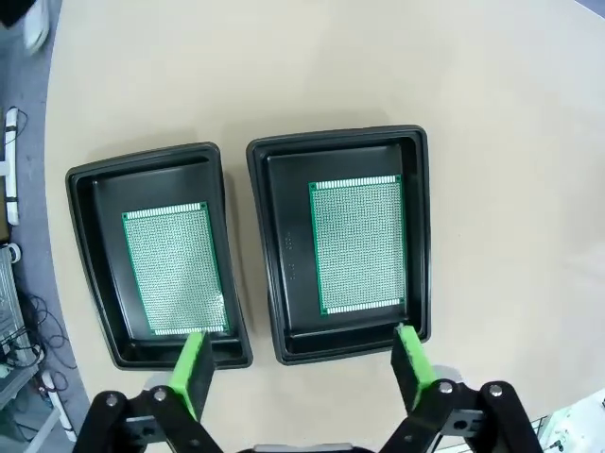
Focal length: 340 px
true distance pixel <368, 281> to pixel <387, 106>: 0.155 m
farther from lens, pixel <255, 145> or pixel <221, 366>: pixel <221, 366>
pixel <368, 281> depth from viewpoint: 0.301 m
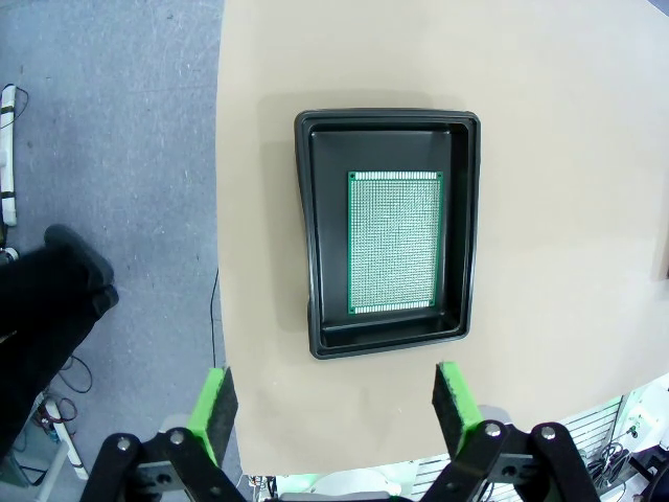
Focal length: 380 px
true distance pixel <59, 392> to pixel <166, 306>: 0.682 m
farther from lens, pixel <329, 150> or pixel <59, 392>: pixel <59, 392>
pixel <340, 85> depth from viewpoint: 0.267 m
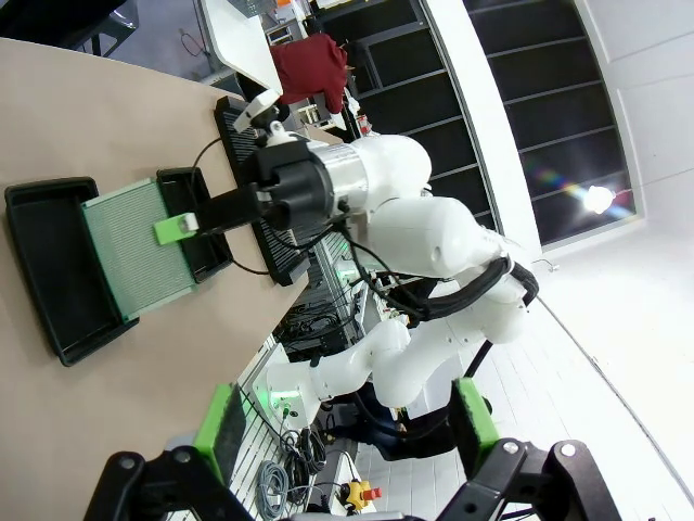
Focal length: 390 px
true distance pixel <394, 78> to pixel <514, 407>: 3.991 m
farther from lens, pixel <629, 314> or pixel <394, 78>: pixel <394, 78>
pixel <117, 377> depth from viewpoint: 0.400 m
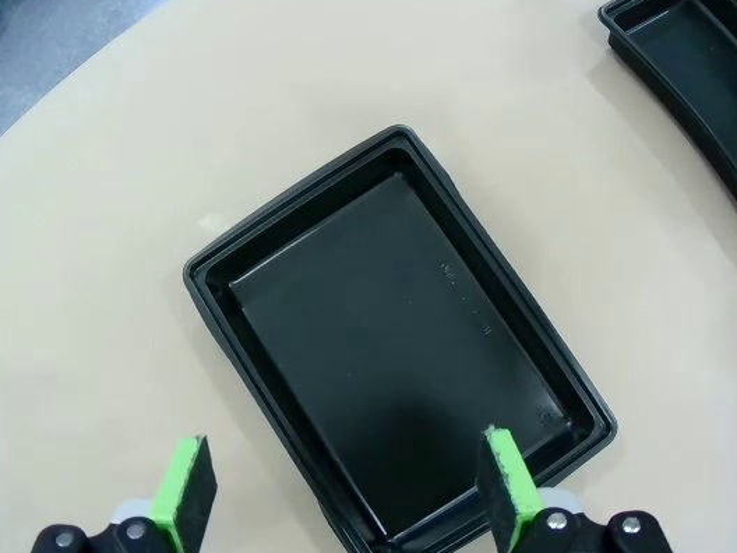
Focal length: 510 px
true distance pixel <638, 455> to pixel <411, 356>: 0.140 m
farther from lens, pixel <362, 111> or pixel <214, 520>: pixel <362, 111>
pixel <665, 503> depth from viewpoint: 0.229 m
